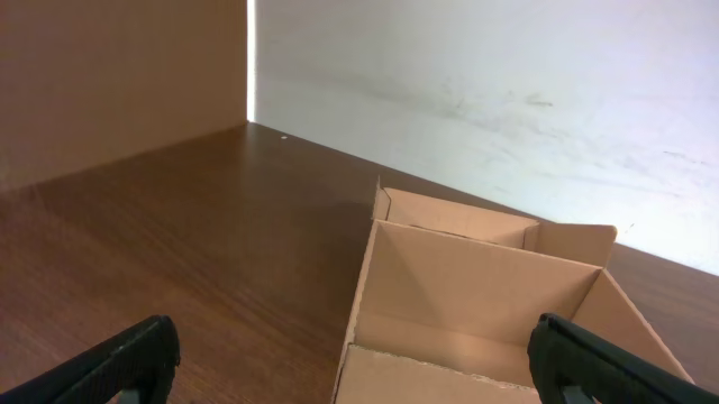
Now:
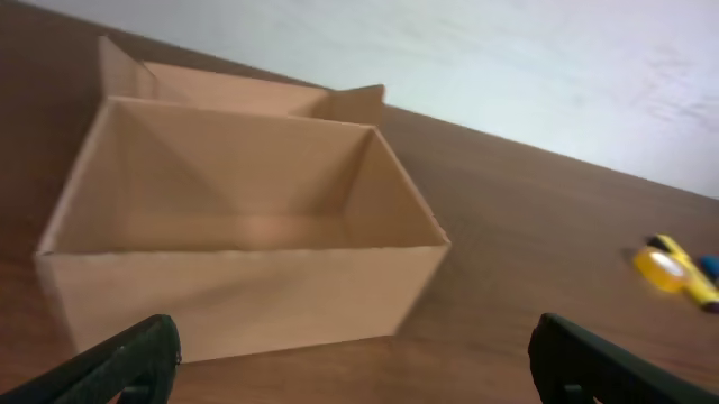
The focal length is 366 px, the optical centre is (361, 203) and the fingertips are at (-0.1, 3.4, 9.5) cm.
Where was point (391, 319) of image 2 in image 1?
out of view
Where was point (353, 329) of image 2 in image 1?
out of view
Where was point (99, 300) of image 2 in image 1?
[367, 388]
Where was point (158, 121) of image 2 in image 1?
[405, 242]
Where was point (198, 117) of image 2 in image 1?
[437, 242]
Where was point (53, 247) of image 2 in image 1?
[353, 339]
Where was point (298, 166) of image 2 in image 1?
[515, 294]
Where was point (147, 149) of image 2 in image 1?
[390, 262]
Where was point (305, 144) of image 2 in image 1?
[526, 274]
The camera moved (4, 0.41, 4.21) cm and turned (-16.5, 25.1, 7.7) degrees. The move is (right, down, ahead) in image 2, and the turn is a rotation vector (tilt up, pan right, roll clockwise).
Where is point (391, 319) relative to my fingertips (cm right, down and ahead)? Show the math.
Same point in image 1: out of view, so can't triangulate
Estimated depth: about 25.6 cm
Right of the camera = (x - centre x) * depth / focal length = (391 - 361) * 25.6 / 366 = 2.1 cm
Down from the camera = (y - centre y) * depth / focal length = (319 - 203) * 25.6 / 366 = 8.1 cm
Offset = (right, down, depth) - fingertips = (2.1, 8.1, 25.6) - (-0.1, 3.4, 9.5) = (2.2, 4.7, 16.1) cm
Between the fingers? no
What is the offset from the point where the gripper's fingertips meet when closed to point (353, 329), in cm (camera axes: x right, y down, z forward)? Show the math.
Same point in image 1: out of view, so can't triangulate
Estimated depth: about 25.1 cm
Right of the camera = (x - centre x) * depth / focal length = (353 - 361) * 25.1 / 366 = -0.5 cm
Down from the camera = (y - centre y) * depth / focal length = (329 - 203) * 25.1 / 366 = 8.6 cm
Offset = (right, down, depth) - fingertips = (-0.5, 8.6, 25.1) - (-0.1, 3.4, 9.5) = (-0.4, 5.2, 15.6) cm
Between the fingers? no
